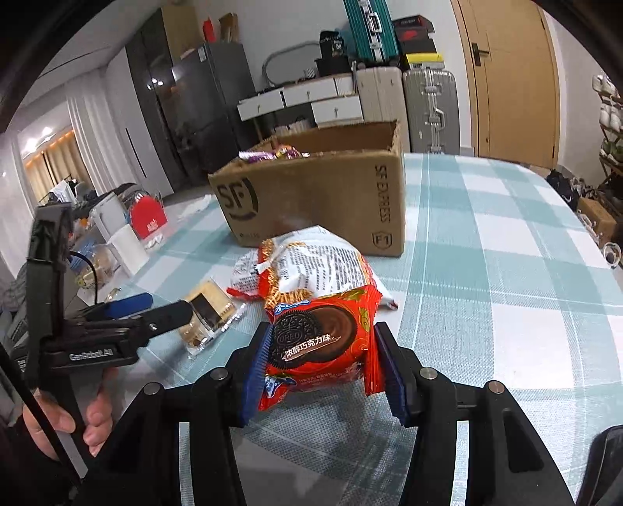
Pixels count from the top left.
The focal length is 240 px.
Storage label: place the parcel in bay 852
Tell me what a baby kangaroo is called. A baby kangaroo is called a joey.
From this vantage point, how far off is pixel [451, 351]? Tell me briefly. The depth at pixel [451, 351] is 15.3 cm.
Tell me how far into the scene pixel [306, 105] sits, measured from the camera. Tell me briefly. The depth at pixel [306, 105] is 164.2 cm.
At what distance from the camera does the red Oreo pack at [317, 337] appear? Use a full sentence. The depth at the red Oreo pack at [317, 337] is 10.7 cm.
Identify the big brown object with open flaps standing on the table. A cardboard box
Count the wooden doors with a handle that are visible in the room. There is one wooden door.
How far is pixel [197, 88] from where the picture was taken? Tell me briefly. Measured from the camera, pixel [197, 88] is 160.1 cm away.
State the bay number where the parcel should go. Bay 852
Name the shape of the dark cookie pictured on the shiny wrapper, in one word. Round
